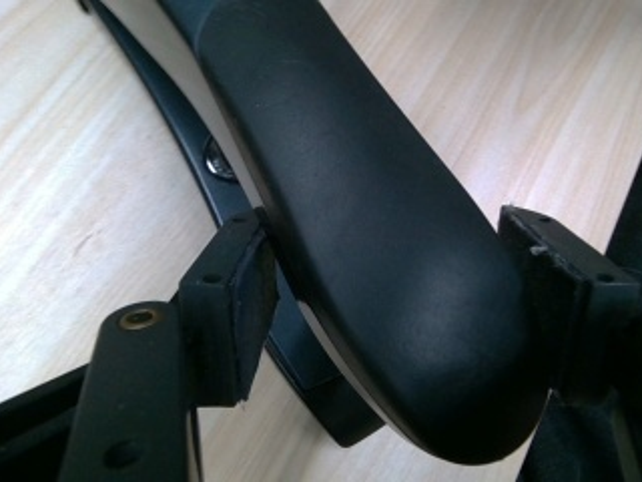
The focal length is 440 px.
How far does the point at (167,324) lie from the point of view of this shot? about 0.071 meters
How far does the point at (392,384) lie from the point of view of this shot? about 0.077 meters
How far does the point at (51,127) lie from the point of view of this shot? about 0.168 meters
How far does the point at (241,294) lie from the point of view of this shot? about 0.079 meters
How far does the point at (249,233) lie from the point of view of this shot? about 0.093 meters
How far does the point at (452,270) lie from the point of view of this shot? about 0.083 meters
